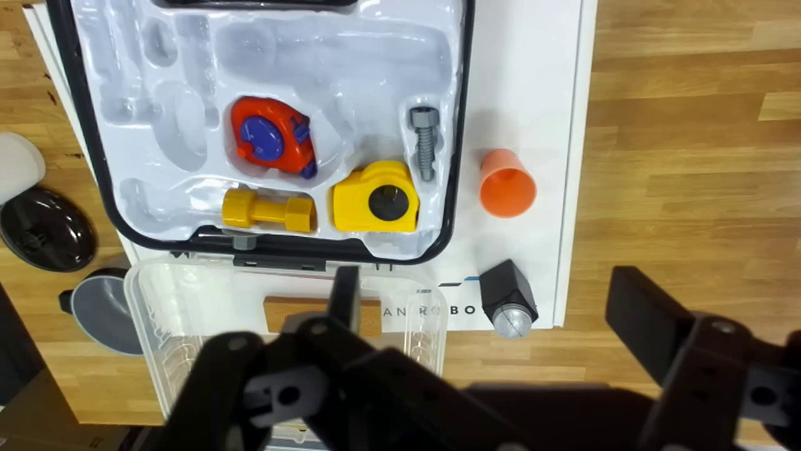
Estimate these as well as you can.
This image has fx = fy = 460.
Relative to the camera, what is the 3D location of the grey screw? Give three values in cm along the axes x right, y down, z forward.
(1.7, -5.7, 31.6)
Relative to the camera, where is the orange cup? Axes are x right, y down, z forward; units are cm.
(8.0, -2.9, 33.9)
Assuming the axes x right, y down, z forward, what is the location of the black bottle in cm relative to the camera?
(9.0, 4.8, 39.0)
